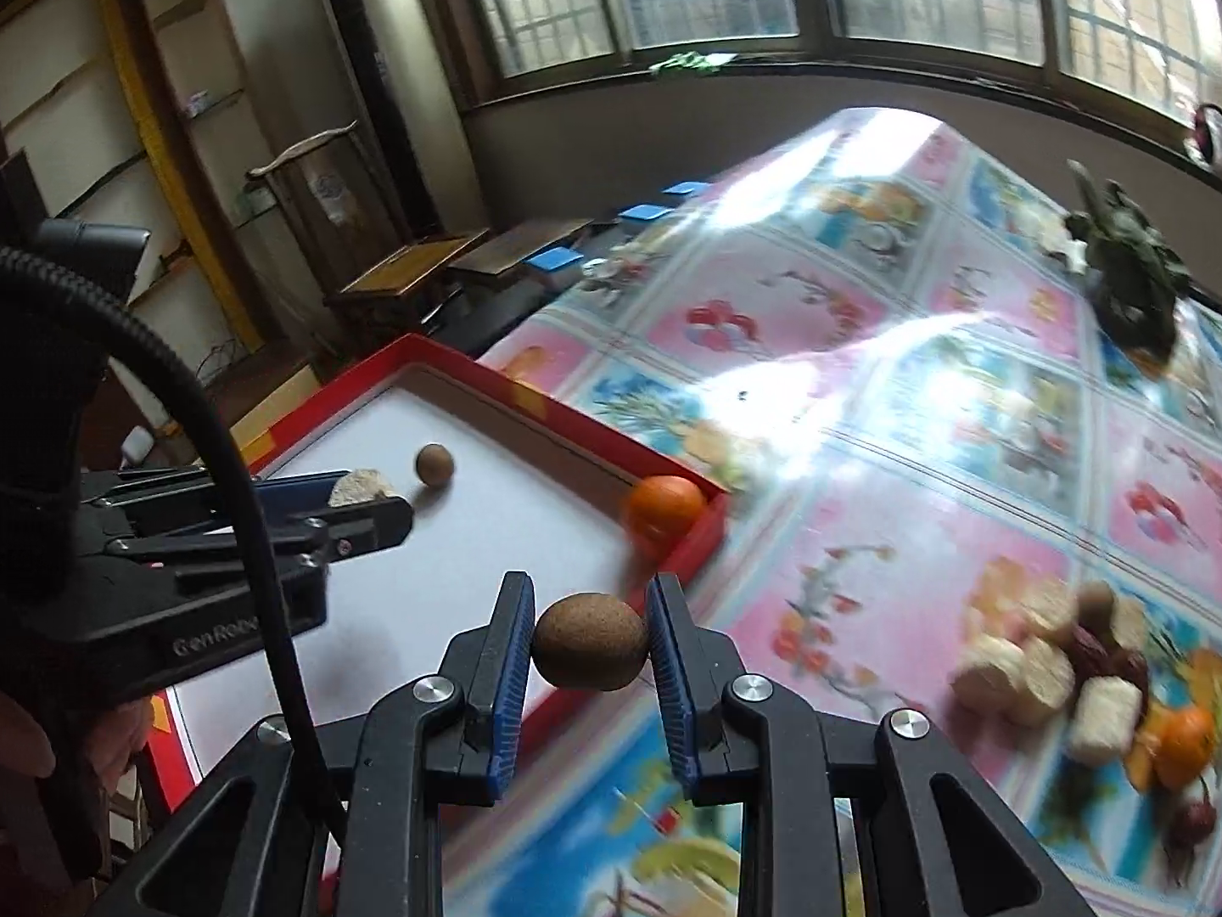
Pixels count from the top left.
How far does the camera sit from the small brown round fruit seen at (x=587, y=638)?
10.7 cm.

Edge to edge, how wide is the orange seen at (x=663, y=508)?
3.2 cm.

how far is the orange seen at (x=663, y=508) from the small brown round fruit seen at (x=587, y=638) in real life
9.7 cm.

